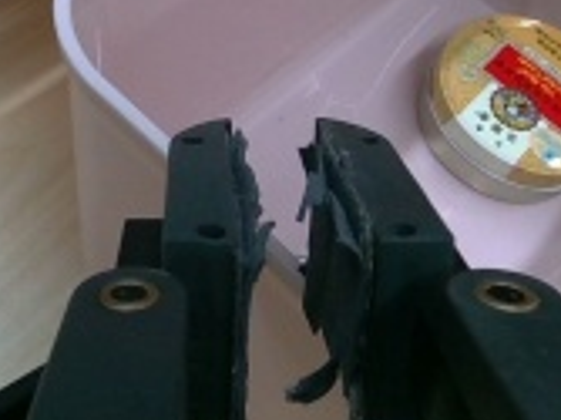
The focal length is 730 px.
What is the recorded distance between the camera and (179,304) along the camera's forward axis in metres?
0.071

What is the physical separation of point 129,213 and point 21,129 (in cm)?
12.6

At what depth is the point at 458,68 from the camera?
0.268 metres

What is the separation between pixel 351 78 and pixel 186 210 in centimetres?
21.0

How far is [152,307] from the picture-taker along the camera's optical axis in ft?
0.230

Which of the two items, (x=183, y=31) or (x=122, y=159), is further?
(x=183, y=31)

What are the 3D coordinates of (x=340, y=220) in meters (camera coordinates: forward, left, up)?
(0.089, -0.007, -0.001)

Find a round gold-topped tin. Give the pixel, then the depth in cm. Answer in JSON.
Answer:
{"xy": [522, 102], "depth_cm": 26.6}

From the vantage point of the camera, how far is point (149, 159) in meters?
0.103

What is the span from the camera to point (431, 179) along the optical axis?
0.271m

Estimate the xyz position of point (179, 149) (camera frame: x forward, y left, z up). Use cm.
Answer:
(9.6, 1.4, 0.8)

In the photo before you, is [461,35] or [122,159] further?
[461,35]

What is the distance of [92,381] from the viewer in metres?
0.061

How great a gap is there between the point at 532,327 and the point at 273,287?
0.043 metres

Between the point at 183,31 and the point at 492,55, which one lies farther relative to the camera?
the point at 492,55

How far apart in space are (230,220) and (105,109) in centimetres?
3.0

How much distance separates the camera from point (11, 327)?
21.9 cm

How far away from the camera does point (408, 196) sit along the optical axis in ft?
0.289
